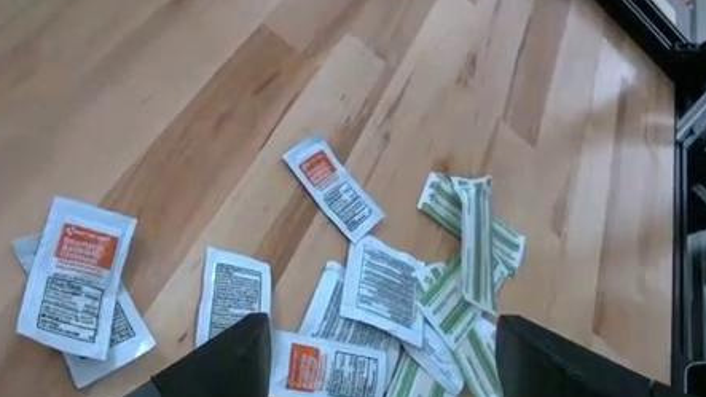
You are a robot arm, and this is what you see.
If this photo were rotated a quarter turn anticlockwise, which part would the white printed packet at <69, 303> end up in, bottom or top?
Answer: bottom
After exchanging the two side halves of this picture, would the right half contain the white printed packet at <69, 303>?
Answer: yes
